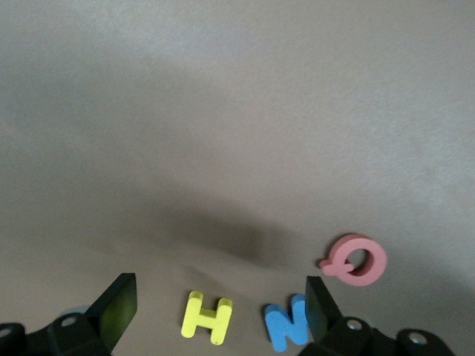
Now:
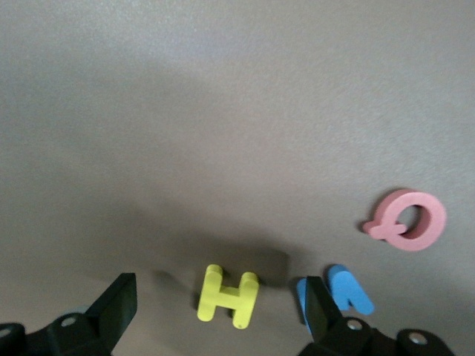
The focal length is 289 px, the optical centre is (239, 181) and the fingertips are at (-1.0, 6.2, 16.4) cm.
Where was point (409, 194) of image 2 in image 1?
[356, 240]
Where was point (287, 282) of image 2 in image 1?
[257, 307]
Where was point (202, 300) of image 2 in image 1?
[185, 320]
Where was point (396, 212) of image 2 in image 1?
[346, 253]
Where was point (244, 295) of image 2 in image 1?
[220, 317]
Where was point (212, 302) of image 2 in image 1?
[193, 322]
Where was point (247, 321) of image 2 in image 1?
[222, 338]
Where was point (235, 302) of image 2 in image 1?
[212, 323]
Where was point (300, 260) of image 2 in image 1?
[267, 289]
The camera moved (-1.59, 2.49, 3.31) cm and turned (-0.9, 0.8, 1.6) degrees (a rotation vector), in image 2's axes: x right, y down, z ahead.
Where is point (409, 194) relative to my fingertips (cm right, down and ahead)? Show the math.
Same point in image 1: (356, 240)
Lens distortion: small
Without the rotation = (356, 240) rotated by (0.9, -0.8, -1.6) degrees = (353, 232)
Disparity in x = 353 − 409 = -56 px
Pixels from centre = 353 − 239 = 114 px
Depth = (focal length × move right − pixels from centre × move ahead) ÷ disparity = (289 × (-1.59) − 114 × 3.31) ÷ (-56) = (-459.51 − 377.34) ÷ (-56) = -836.85 ÷ (-56) = 14.9 cm
Right of the camera = (x − centre x) × depth ÷ focal length = (409 − 239) × 14.9 ÷ 289 = 8.8 cm
Down from the camera = (y − centre y) × depth ÷ focal length = (194 − 181) × 14.9 ÷ 289 = 0.7 cm
From the fingertips = (right, down, depth) − fingertips = (8.8, 0.7, 14.9) − (-1.0, 6.2, 16.4) = (9.8, -5.5, -1.5) cm
Between the fingers? no
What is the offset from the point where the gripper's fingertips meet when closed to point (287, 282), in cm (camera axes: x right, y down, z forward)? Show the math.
Same point in image 1: (257, 307)
Lens distortion: small
Without the rotation = (257, 307) rotated by (0.9, -0.8, -1.6) degrees = (256, 301)
Disparity in x = 256 − 287 = -31 px
Pixels from centre = 256 − 239 = 17 px
Depth = (focal length × move right − pixels from centre × move ahead) ÷ disparity = (289 × (-1.59) − 17 × 3.31) ÷ (-31) = (-459.51 − 56.27) ÷ (-31) = -515.78 ÷ (-31) = 16.6 cm
Right of the camera = (x − centre x) × depth ÷ focal length = (287 − 239) × 16.6 ÷ 289 = 2.8 cm
Down from the camera = (y − centre y) × depth ÷ focal length = (282 − 181) × 16.6 ÷ 289 = 5.8 cm
From the fingertips = (right, down, depth) − fingertips = (2.8, 5.8, 16.6) − (-1.0, 6.2, 16.4) = (3.8, -0.4, 0.2) cm
Between the fingers? maybe
